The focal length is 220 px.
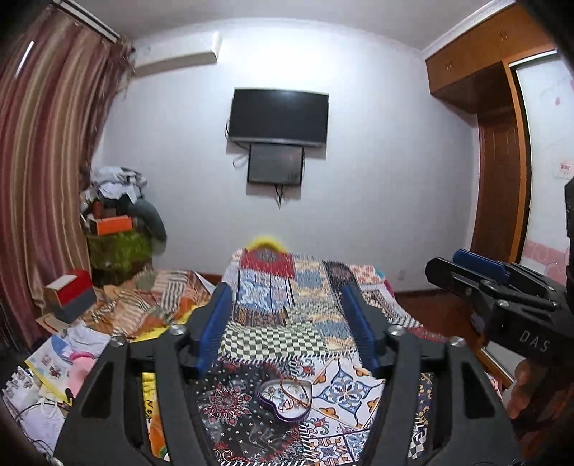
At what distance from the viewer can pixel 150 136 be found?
1494 mm

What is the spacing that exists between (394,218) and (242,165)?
52.47 inches

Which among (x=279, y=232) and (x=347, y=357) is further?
(x=279, y=232)

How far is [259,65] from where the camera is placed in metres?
1.43

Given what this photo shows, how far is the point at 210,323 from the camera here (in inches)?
3.38

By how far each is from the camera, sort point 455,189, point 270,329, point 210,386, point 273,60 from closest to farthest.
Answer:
point 210,386 < point 270,329 < point 273,60 < point 455,189

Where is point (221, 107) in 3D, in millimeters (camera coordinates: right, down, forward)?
(-528, -979, 1498)

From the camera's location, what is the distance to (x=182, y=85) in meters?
1.43

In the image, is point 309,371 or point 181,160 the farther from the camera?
point 181,160

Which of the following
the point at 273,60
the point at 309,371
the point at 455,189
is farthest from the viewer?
the point at 455,189

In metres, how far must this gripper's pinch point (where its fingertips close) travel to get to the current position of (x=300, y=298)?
0.73

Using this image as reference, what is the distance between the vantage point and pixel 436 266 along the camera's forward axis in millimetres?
126

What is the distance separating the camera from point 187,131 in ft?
4.98

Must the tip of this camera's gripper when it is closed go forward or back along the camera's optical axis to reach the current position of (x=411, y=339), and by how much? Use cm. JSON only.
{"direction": "back", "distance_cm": 5.8}

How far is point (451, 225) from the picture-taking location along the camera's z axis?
1.79 metres

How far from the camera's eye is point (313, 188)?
5.465 ft

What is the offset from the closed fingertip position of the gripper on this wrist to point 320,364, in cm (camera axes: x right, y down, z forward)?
(7.0, 25.0, 27.7)

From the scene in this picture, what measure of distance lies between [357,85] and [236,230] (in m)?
1.58

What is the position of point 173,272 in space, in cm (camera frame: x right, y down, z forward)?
(-64.5, 23.5, 110.3)

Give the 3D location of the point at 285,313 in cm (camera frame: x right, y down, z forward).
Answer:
(-0.9, 28.0, 71.4)

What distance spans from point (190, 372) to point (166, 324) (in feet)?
2.85

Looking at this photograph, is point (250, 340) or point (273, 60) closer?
point (250, 340)

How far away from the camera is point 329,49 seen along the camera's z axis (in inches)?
55.77

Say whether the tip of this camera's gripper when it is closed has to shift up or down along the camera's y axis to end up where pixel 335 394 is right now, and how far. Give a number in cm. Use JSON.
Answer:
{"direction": "down", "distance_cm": 29.4}

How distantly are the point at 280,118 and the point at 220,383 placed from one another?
1613 millimetres

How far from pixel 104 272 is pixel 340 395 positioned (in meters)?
1.77

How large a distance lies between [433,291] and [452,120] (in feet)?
6.02
